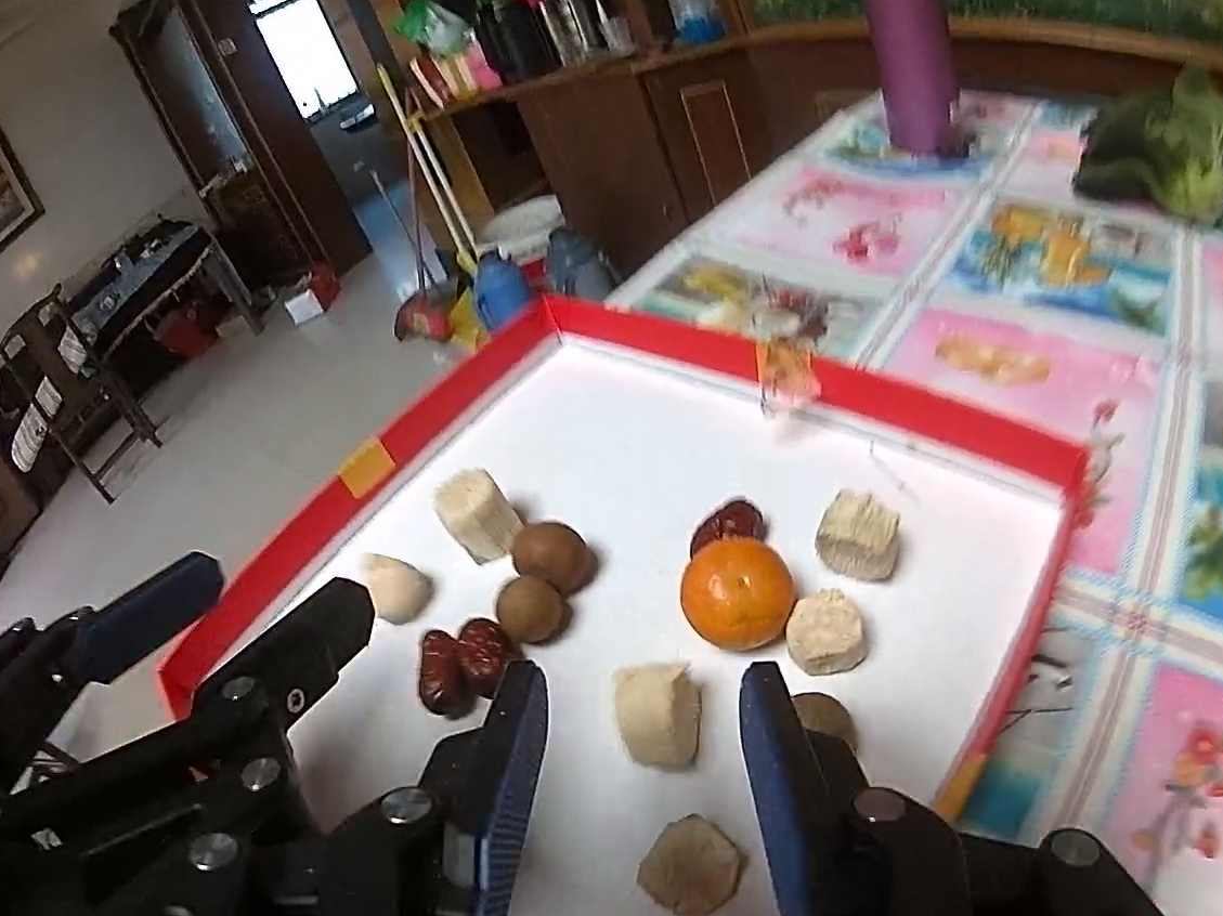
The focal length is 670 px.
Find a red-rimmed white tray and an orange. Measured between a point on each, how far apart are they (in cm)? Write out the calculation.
Red-rimmed white tray: pixel (623, 426), depth ≈ 28.1 cm
Orange: pixel (737, 587), depth ≈ 18.2 cm
Offset across the image ≈ 6.6 cm
Depth offset = 28.1 - 18.2 = 9.9 cm
Total distance = √(offset across the image² + depth offset²) = √(6.6² + 9.9²) = 11.9 cm
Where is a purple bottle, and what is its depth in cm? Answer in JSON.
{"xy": [911, 60], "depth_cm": 37.3}
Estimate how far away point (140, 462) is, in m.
2.490
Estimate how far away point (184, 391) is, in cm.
290.4
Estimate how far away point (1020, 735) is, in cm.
15.5
